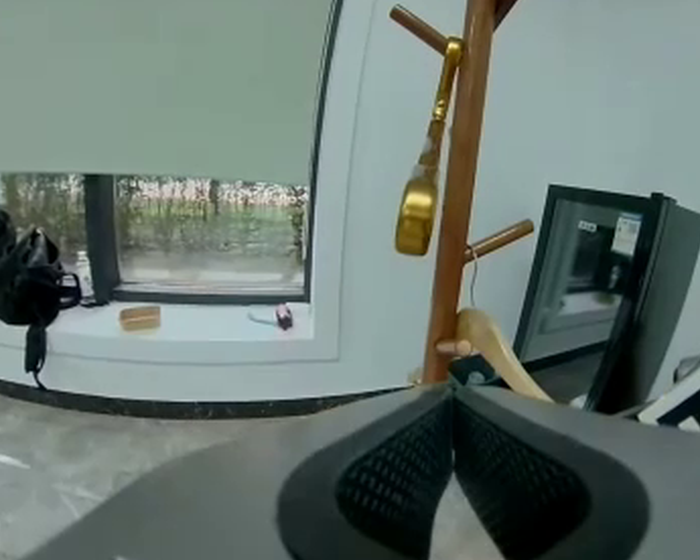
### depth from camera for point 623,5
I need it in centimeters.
Looks like 60.1 cm.

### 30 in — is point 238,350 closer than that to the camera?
No.

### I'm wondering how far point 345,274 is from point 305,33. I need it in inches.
37.4 in

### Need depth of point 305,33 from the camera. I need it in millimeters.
It's roughly 988 mm from the lens.

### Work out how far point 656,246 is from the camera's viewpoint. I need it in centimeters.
Around 48.0 cm.

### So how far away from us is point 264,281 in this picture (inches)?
Depth: 57.8 in.

